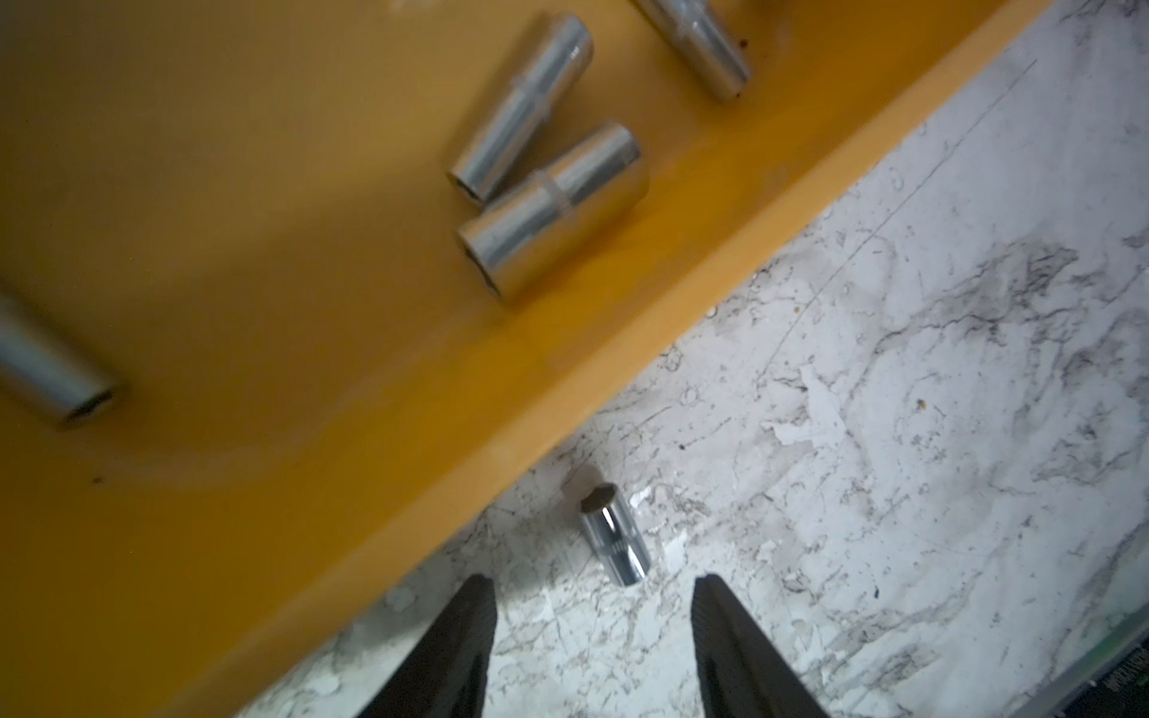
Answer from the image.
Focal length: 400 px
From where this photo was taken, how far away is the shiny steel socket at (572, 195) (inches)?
around 3.4 inches
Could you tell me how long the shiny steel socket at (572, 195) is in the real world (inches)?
around 1.8 inches
